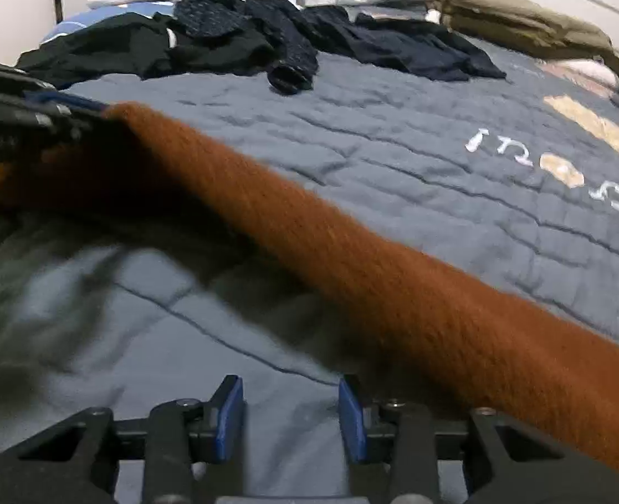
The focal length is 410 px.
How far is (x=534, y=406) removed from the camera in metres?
0.113

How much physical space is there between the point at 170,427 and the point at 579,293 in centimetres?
26.4

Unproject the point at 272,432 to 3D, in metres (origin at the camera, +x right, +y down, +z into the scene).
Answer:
(-0.014, 0.070, 0.151)

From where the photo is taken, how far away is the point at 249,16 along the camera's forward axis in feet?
1.869

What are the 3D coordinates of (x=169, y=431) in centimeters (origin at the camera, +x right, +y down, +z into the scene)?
(-2.9, 3.7, 7.7)

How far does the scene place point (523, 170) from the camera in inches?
14.30

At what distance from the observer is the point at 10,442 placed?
12.6 cm

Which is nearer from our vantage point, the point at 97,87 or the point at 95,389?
the point at 95,389

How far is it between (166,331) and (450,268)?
15.7cm

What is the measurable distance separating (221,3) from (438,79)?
1.198ft

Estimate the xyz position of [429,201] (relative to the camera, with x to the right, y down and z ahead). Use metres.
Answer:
(0.089, -0.038, 0.296)

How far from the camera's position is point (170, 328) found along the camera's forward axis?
0.186m

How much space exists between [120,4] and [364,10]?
81.5cm

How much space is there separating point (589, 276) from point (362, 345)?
7.61 inches

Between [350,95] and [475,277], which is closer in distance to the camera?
[475,277]

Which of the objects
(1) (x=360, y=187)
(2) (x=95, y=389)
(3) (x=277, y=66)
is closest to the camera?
(2) (x=95, y=389)

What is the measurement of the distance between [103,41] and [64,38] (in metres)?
0.097

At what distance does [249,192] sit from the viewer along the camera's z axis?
166 mm

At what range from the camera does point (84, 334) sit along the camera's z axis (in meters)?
0.176

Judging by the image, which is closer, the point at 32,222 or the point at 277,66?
the point at 32,222

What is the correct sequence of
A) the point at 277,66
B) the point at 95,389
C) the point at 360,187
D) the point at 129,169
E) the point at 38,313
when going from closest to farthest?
1. the point at 95,389
2. the point at 38,313
3. the point at 129,169
4. the point at 360,187
5. the point at 277,66

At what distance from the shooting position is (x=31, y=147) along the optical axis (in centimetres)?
12.9

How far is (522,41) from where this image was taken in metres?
1.045
